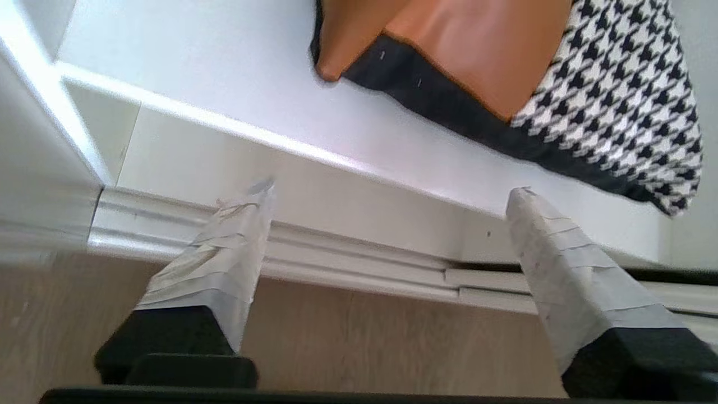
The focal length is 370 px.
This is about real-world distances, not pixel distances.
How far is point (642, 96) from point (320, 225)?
53.7 centimetres

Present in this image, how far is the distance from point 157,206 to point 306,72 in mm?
436

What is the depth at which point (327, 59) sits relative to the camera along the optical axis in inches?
7.12

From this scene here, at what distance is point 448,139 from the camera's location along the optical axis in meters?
0.320

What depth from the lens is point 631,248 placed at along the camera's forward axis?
1.593 feet

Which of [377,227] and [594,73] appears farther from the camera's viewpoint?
[377,227]

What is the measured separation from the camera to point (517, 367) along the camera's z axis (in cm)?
115.6

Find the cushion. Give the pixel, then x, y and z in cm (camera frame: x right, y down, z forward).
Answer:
[505, 67], at (9.3, -9.1, 23.6)

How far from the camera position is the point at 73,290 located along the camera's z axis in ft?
2.055

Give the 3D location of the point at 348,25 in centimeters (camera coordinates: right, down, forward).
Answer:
(-0.6, -8.7, 17.6)

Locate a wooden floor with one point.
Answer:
(336, 336)

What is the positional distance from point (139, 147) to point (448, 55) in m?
0.526

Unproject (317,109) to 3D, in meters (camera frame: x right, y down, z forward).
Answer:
(-0.031, -0.069, 0.256)

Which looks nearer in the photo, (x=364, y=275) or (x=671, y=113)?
(x=671, y=113)

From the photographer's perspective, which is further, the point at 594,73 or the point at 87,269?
the point at 87,269

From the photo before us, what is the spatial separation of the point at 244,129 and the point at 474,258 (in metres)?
0.716

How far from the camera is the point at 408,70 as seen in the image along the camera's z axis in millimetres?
232

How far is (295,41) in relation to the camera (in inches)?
9.94

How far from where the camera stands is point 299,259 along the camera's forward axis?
2.263 feet
